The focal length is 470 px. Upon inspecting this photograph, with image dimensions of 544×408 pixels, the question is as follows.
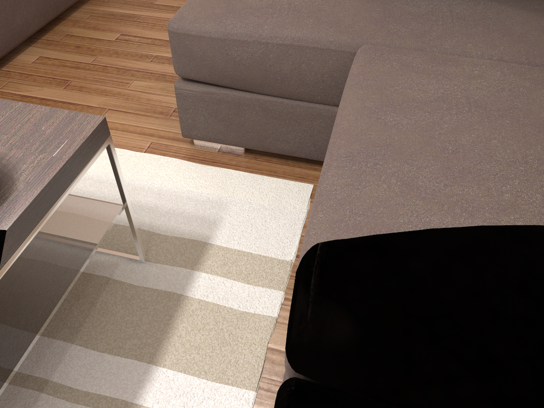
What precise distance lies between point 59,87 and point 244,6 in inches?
44.8

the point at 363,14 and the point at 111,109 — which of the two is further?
the point at 111,109

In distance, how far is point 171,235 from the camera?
1.59m

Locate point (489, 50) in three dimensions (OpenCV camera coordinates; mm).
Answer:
(641, -452, 1388)

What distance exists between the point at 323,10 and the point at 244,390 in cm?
118

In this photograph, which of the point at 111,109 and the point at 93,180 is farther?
the point at 111,109

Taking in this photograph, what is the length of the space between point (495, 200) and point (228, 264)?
85 cm

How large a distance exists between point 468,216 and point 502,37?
82cm

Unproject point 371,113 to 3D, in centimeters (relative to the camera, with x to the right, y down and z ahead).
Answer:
(24, -22, 114)

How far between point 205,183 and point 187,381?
76 cm

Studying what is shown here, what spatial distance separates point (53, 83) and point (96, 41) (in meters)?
0.45

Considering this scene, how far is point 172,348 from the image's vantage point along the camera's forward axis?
4.28 ft

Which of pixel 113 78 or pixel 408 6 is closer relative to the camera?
pixel 408 6

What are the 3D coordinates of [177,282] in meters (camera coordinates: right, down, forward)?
(-0.29, 0.24, 1.45)

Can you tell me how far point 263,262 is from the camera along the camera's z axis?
1.52 m

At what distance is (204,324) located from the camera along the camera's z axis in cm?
136

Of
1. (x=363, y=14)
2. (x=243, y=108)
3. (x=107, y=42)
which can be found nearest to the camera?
(x=363, y=14)

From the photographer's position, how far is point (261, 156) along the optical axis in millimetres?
1898

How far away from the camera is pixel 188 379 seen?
124 cm

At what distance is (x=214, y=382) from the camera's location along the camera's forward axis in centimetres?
124

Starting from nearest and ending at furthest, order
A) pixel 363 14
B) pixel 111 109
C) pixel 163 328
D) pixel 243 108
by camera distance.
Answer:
pixel 163 328 → pixel 363 14 → pixel 243 108 → pixel 111 109

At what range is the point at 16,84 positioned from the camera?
2.26 m

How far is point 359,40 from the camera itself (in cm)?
145
